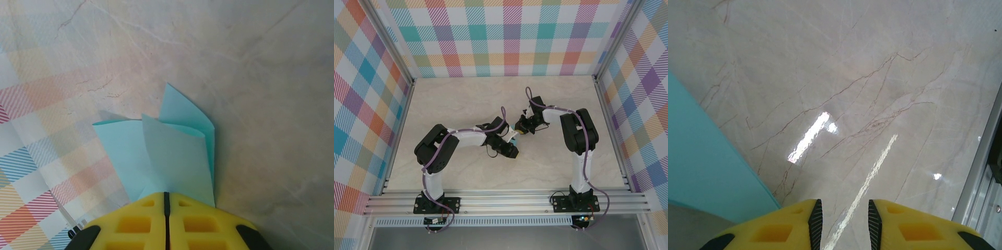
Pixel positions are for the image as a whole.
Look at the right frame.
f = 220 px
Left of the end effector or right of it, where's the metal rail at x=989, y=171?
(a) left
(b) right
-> b
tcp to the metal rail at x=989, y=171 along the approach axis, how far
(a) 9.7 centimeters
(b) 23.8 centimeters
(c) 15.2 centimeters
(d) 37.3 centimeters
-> c
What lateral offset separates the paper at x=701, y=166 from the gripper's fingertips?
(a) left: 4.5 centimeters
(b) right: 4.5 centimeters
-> a
